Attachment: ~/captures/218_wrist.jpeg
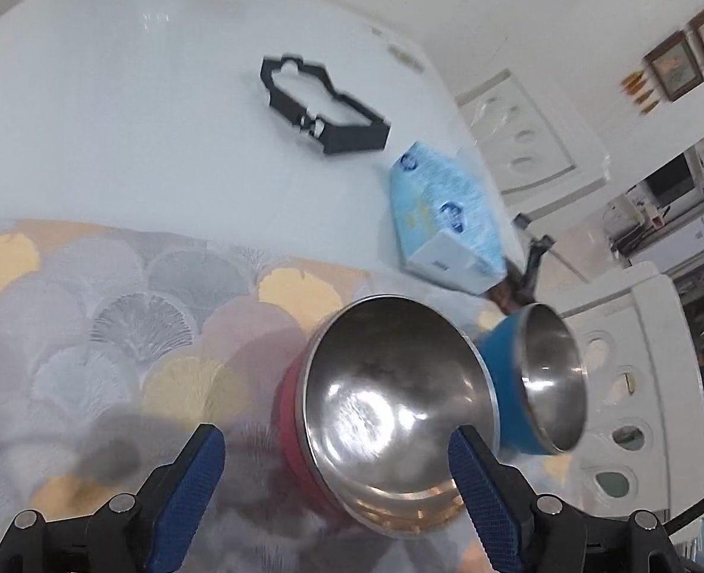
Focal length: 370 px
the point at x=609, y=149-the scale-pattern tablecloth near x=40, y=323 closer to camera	the scale-pattern tablecloth near x=40, y=323
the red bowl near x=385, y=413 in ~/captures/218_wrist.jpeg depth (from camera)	19.2 centimetres
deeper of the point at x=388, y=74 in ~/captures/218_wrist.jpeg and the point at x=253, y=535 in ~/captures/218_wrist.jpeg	the point at x=388, y=74 in ~/captures/218_wrist.jpeg
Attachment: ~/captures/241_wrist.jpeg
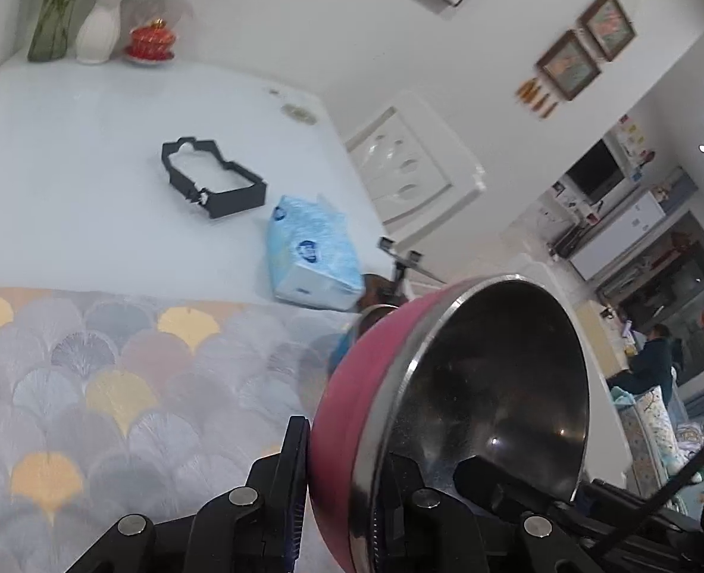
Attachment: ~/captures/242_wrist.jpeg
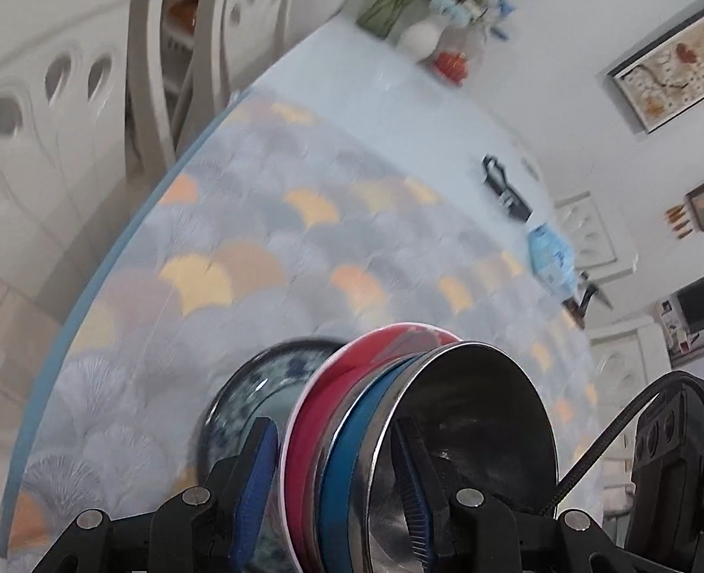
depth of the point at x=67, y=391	16.1 centimetres
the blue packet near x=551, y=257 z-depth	59.6 centimetres
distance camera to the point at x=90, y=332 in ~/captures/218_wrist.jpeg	15.2 centimetres
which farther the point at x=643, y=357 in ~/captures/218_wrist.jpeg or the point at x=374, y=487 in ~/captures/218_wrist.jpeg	the point at x=643, y=357 in ~/captures/218_wrist.jpeg
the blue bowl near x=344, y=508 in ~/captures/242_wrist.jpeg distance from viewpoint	8.5 centimetres
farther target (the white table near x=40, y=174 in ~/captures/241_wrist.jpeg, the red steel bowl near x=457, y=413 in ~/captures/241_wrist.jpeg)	the white table
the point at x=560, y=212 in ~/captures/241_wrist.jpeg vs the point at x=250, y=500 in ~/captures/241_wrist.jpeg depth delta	382.1 centimetres
